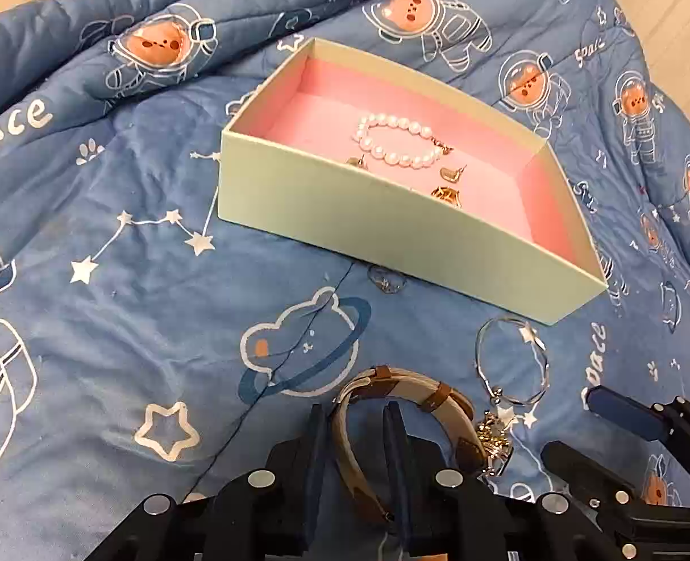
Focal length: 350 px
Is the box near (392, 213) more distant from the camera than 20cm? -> No
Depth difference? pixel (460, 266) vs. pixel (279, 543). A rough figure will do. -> Around 10cm
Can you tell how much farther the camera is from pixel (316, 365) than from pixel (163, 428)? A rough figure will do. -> Around 3cm
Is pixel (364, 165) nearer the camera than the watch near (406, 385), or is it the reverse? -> The watch near (406, 385)
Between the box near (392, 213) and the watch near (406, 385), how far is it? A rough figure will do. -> Around 7cm
